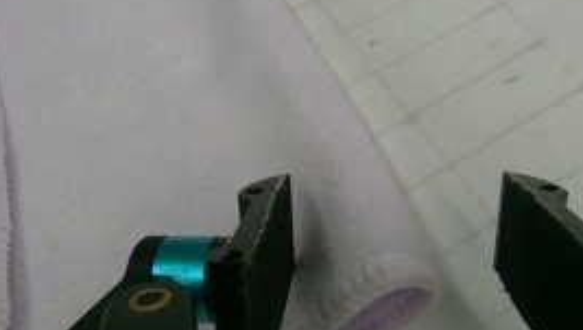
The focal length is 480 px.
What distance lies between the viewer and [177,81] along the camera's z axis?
156 mm

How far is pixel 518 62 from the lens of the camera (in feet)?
0.45

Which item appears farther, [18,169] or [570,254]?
[18,169]

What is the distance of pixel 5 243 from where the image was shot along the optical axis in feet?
0.47

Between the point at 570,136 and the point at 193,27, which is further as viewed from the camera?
the point at 193,27

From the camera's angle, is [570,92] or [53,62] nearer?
[570,92]

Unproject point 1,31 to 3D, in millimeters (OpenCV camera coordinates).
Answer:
(-104, -48, 188)

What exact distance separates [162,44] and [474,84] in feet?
0.34

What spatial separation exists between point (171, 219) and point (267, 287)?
0.166 feet

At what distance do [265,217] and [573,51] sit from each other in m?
0.11

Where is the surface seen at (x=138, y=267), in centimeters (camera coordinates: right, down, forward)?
(-2.5, 1.7, 8.0)

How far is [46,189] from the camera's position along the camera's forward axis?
0.15 m

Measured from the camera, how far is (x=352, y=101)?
14.1 cm

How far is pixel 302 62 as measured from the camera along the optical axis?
0.14 m

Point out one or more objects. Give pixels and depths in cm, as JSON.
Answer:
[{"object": "towel", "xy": [123, 97], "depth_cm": 15.9}]

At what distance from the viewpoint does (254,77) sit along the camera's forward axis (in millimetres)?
145

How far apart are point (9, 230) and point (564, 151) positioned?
15.7 centimetres

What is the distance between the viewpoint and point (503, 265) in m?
0.11
